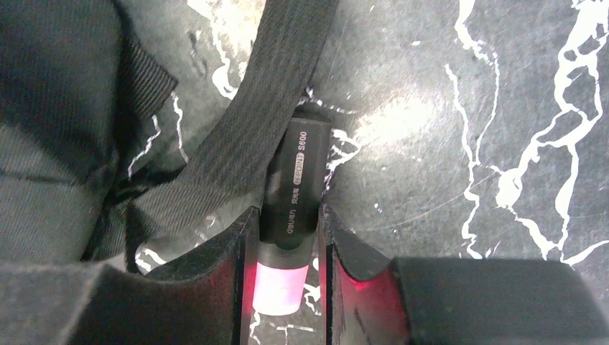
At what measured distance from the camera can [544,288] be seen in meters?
0.032

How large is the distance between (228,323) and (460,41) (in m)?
0.128

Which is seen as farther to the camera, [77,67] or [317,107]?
[317,107]

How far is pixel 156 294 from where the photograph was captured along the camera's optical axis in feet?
0.142

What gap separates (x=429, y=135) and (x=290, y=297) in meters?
0.104

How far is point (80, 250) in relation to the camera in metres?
0.123

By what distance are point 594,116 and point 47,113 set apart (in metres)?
0.207

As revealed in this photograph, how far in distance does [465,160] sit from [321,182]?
6.8 centimetres

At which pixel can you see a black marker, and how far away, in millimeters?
(296, 187), 135 millimeters

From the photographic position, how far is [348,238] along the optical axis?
0.323 ft

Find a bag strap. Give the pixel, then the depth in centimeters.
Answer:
(266,121), 13.0 centimeters

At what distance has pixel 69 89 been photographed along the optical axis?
0.331 ft

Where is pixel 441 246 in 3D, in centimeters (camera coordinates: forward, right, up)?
(16.6, 7.3, -3.8)

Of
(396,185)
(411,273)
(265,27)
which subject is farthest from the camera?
(396,185)

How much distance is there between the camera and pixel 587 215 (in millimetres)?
156

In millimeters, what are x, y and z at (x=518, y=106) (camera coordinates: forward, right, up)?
(132, 92, 30)

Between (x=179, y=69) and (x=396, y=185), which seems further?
(x=396, y=185)

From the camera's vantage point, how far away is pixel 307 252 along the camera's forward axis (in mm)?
150

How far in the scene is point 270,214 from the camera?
140 mm
